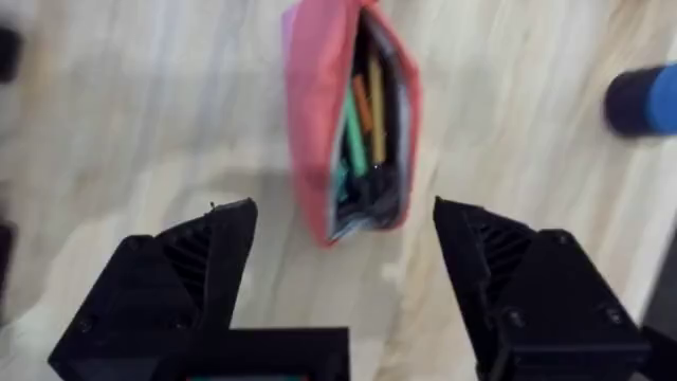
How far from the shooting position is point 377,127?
1.179ft

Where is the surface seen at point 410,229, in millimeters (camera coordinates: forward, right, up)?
(419, 73, -48)

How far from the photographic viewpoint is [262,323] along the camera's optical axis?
1.333 feet

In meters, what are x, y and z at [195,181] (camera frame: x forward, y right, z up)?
(0.380, -0.146, 0.004)

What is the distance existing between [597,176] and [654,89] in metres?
0.11

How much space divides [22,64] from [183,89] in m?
0.14

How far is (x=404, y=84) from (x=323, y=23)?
0.08 metres

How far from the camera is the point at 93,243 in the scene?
372 mm

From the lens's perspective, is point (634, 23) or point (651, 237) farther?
point (651, 237)

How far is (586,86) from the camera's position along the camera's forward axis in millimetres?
428

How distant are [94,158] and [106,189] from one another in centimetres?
3.1

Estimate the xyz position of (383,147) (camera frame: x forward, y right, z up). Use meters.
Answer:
(0.363, 0.038, 0.035)

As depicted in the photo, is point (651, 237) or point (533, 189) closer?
point (533, 189)

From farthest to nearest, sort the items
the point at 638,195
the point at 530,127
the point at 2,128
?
the point at 638,195, the point at 530,127, the point at 2,128

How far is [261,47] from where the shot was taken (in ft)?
1.23

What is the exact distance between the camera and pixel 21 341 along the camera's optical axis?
0.37 meters

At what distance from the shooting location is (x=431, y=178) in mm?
415

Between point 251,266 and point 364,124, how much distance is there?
0.18 m

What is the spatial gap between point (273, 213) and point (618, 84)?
1.302 ft

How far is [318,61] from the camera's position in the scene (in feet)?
1.00

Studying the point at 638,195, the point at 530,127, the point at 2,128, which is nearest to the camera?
the point at 2,128

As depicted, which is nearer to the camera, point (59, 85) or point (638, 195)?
point (59, 85)

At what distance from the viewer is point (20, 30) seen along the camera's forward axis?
34.5cm
